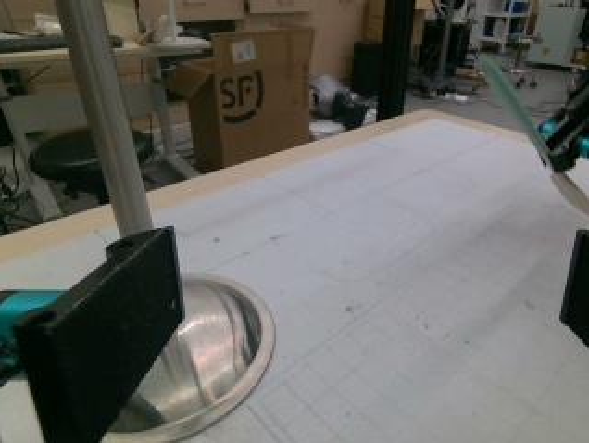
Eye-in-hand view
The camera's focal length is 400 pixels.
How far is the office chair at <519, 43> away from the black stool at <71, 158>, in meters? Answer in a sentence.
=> That's roughly 4.273 m.
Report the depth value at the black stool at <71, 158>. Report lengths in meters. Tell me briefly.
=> Somewhere near 1.064 m.
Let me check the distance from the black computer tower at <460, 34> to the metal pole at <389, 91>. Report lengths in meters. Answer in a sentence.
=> It's about 2.488 m.
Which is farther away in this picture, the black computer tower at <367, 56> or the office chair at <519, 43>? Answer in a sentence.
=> The office chair is farther.
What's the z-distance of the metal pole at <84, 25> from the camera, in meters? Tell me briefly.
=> About 0.171 m from the camera.
